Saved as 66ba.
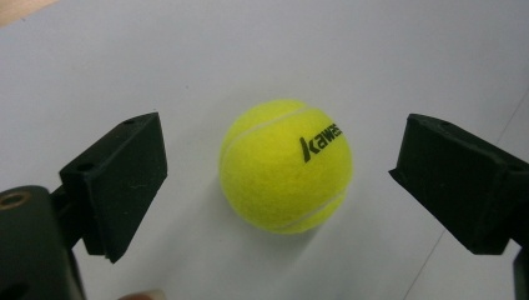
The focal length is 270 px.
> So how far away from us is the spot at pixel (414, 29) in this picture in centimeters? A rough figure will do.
Roughly 24cm
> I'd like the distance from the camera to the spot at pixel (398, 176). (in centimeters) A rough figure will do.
Roughly 10cm
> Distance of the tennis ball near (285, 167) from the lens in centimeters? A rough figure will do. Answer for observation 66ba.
Roughly 11cm
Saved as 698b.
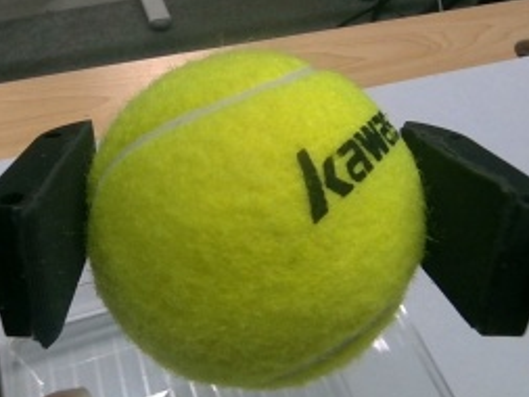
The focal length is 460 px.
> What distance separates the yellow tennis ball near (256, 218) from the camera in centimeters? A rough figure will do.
Roughly 8cm
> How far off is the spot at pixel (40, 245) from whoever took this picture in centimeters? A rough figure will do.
Roughly 8cm
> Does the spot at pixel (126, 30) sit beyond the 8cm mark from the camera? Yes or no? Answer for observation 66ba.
Yes
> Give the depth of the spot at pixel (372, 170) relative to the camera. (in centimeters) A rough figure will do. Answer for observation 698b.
Roughly 9cm
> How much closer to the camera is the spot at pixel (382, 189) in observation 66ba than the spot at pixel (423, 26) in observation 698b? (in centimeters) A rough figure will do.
29cm
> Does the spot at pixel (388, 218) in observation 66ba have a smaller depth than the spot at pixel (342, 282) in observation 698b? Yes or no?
No
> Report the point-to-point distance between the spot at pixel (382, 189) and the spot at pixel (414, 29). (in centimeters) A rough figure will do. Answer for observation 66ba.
Roughly 16cm
